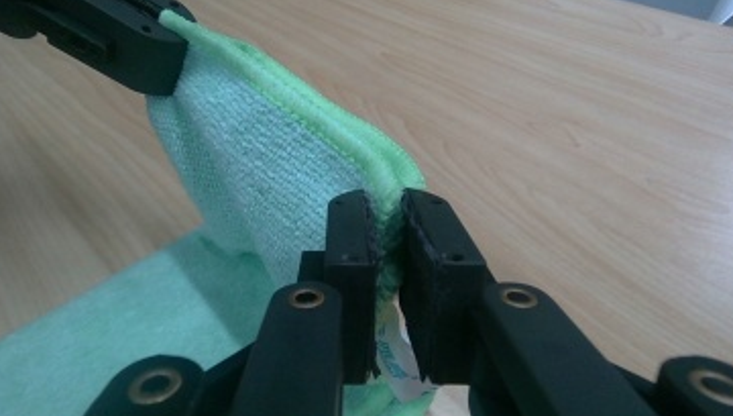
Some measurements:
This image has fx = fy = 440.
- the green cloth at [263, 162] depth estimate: 113 millimetres
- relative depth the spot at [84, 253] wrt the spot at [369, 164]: 105 millimetres
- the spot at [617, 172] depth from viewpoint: 238 millimetres
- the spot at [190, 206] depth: 226 millimetres
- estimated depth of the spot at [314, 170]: 106 millimetres
